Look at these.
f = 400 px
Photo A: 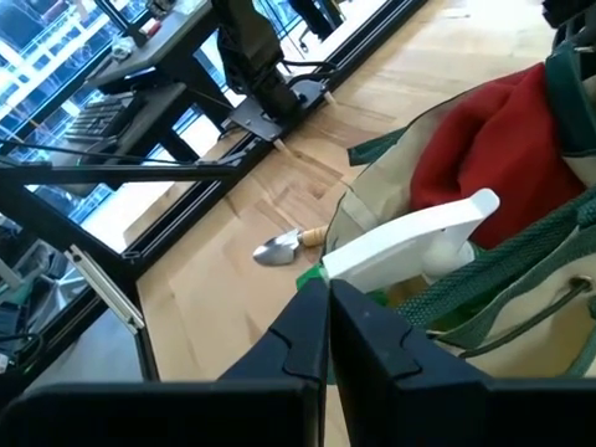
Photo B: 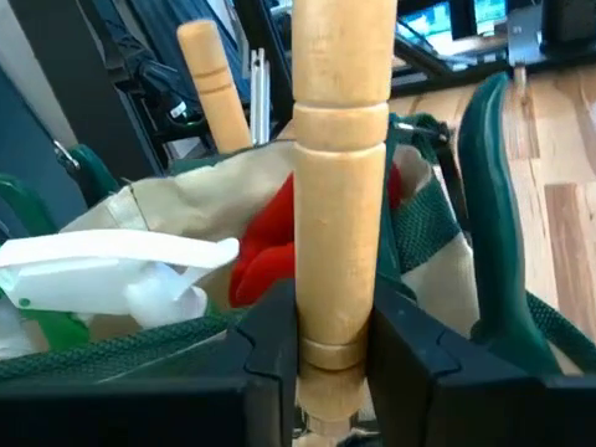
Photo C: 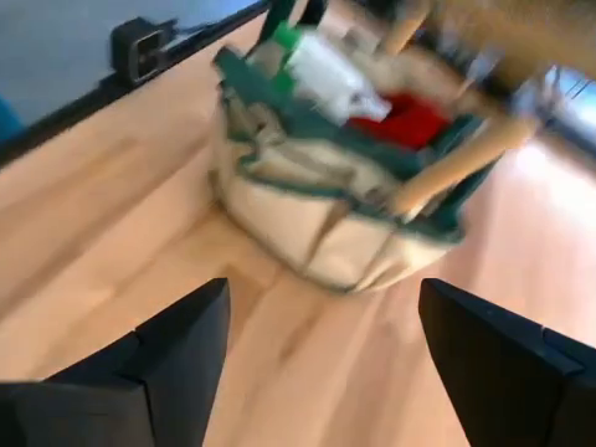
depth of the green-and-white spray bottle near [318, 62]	25.9 centimeters.
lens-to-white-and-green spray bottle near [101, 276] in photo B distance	12.7 centimeters.
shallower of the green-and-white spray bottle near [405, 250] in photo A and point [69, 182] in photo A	The green-and-white spray bottle near [405, 250] in photo A.
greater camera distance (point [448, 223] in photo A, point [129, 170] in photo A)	Point [129, 170] in photo A.
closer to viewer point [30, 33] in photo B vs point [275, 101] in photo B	Point [275, 101] in photo B.
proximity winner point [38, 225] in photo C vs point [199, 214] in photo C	Point [38, 225] in photo C.
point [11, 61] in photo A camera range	278.0 centimeters.
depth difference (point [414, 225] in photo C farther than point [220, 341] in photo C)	19.4 centimeters.
